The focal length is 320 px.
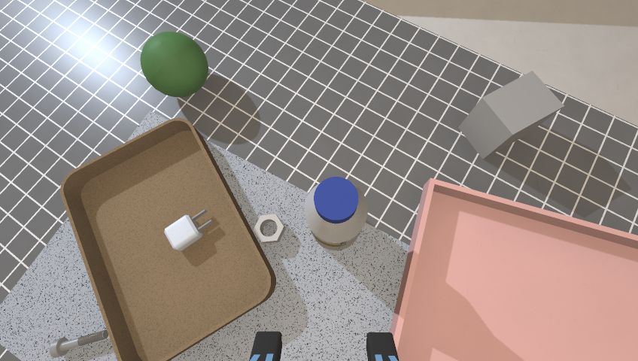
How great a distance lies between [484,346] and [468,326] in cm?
2.0

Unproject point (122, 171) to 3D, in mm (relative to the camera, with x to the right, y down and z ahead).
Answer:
(-211, -9, 343)

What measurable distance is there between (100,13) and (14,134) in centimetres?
18.5

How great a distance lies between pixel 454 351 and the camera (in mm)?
277

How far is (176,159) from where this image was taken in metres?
0.344

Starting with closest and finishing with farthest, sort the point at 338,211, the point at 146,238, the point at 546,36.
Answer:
the point at 338,211 → the point at 146,238 → the point at 546,36

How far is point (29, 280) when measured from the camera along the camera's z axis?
0.315 m

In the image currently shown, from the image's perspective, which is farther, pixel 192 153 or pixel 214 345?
pixel 192 153

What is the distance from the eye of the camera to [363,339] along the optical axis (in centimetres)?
28.6

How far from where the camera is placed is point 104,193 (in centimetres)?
33.6

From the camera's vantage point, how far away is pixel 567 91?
101.9 cm

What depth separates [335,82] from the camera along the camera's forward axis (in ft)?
1.209

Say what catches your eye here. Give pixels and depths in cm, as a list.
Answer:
- ball (174, 64): 31.5 cm
- bottle (335, 213): 21.0 cm
- block (509, 114): 28.2 cm
- nut (262, 222): 31.1 cm
- tray (138, 252): 31.6 cm
- bolt (66, 344): 28.5 cm

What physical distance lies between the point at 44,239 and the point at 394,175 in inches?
14.40

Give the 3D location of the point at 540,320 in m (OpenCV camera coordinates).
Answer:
(0.195, 0.123, 0.281)

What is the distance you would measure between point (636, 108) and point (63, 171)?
143.4cm

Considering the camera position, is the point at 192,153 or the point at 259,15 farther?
the point at 259,15

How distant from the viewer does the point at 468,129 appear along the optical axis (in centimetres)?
33.0
